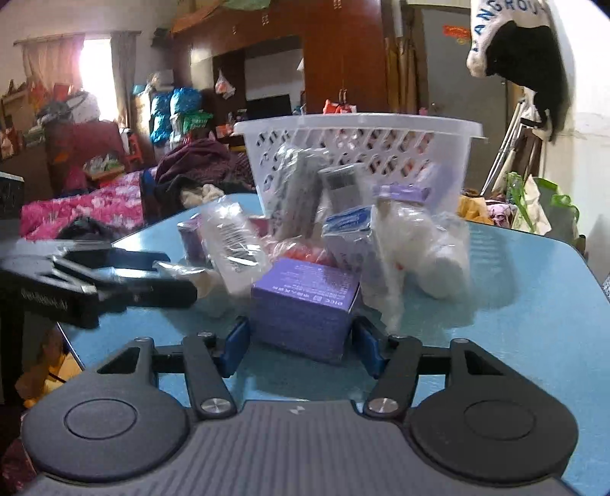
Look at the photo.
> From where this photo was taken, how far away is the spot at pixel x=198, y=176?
Around 127.8cm.
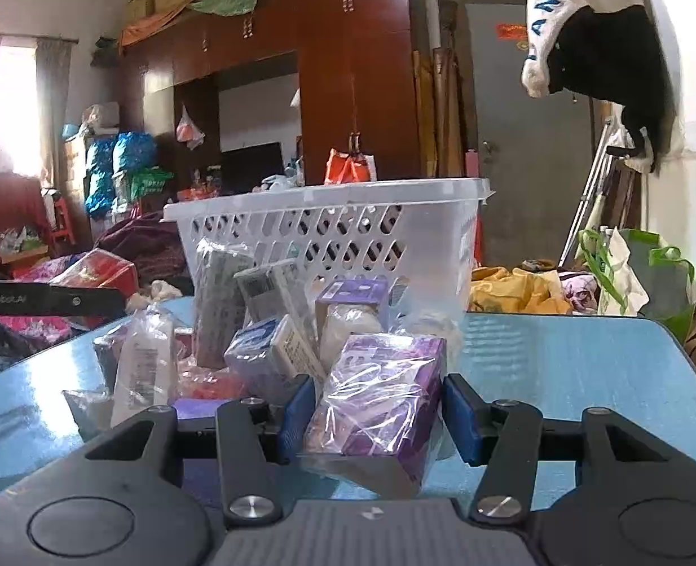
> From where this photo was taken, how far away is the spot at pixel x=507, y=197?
Around 256.1cm.
